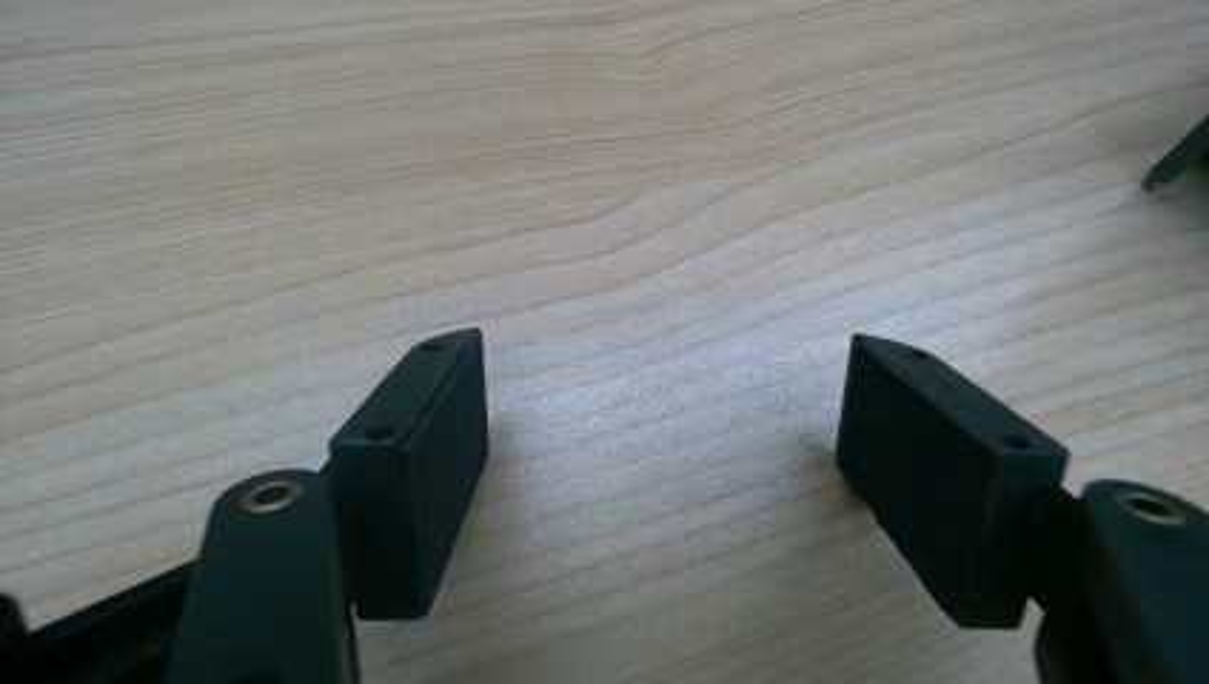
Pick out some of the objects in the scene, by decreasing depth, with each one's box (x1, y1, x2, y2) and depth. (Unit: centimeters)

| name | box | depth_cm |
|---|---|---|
| black plastic part | [835, 336, 1066, 627] | 8.0 |
| black plastic part | [322, 331, 488, 618] | 7.6 |
| black plastic part | [0, 564, 191, 684] | 6.9 |
| black plastic part | [1081, 482, 1209, 684] | 6.1 |
| black plastic part | [168, 470, 356, 684] | 5.9 |

